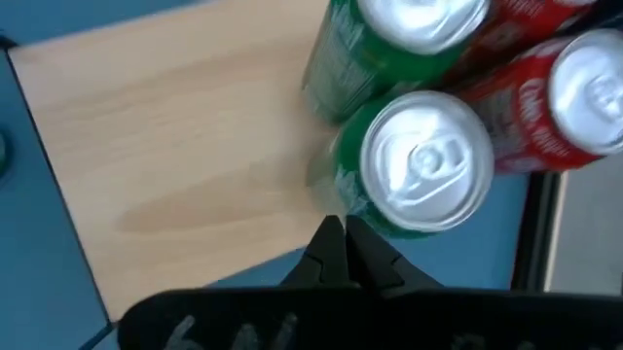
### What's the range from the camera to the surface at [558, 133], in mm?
137 mm

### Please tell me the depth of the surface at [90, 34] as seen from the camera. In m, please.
0.22 m

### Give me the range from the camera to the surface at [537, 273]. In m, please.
0.31 m

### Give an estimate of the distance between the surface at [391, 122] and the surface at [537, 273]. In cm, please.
29 cm

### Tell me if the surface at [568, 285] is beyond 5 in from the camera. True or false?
True

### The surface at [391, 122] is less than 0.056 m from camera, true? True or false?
False

